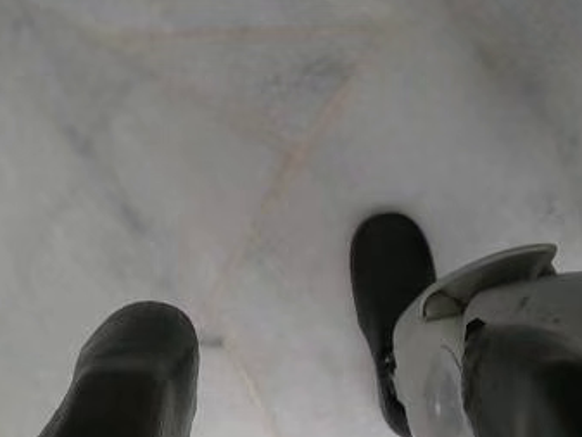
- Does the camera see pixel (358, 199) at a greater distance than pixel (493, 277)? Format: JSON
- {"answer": true}
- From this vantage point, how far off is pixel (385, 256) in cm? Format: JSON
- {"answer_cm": 61.6}
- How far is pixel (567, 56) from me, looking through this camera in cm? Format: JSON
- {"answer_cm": 61.4}
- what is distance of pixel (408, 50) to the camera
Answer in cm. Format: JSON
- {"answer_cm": 61.9}
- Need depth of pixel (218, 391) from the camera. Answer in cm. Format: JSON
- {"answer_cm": 64.6}
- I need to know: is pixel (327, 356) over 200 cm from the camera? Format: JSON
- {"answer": false}
